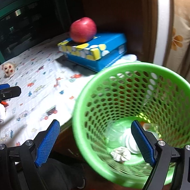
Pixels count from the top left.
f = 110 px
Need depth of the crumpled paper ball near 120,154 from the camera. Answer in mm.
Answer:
Somewhere near 292 mm.
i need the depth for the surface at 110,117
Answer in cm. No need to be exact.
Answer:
Roughly 34 cm from the viewpoint.
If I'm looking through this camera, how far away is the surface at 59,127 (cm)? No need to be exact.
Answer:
It's 11 cm away.
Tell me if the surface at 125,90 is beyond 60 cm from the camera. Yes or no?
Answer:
no
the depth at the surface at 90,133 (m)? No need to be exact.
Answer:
I'd say 0.20 m.
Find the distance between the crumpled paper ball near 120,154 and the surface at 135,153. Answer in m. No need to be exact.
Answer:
I'd say 0.06 m.
